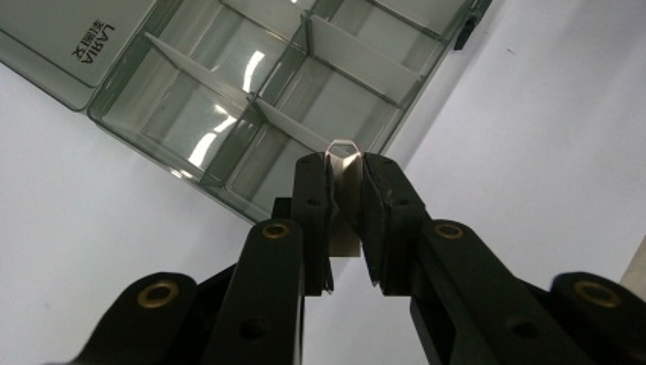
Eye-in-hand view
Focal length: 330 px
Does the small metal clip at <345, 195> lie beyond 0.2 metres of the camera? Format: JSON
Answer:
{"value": false}
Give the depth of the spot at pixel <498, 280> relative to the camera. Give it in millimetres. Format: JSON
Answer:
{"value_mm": 58}
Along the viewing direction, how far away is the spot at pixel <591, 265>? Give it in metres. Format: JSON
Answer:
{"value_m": 0.189}
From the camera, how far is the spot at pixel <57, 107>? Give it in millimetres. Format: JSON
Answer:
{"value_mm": 198}
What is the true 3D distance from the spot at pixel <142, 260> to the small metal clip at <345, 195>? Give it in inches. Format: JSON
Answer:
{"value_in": 5.9}
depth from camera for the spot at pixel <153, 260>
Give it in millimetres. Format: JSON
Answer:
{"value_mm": 190}
